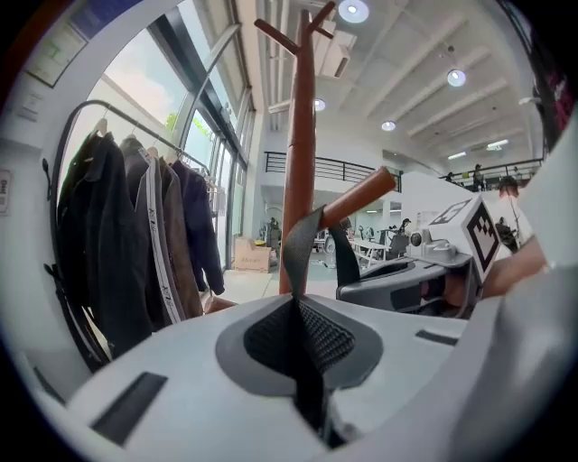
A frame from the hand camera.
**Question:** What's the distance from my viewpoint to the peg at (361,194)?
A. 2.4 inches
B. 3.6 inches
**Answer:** B.

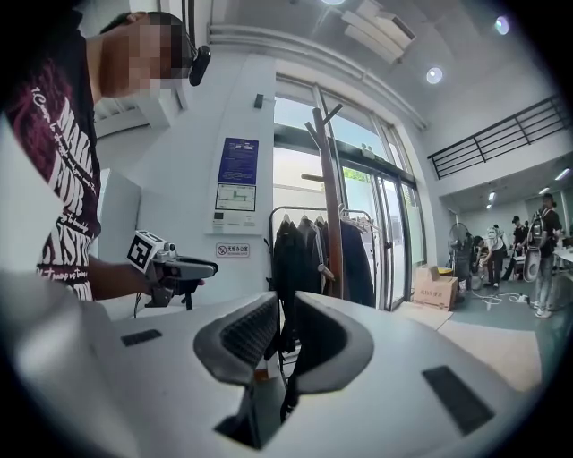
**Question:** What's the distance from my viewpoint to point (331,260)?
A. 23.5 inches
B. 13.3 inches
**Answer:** B.

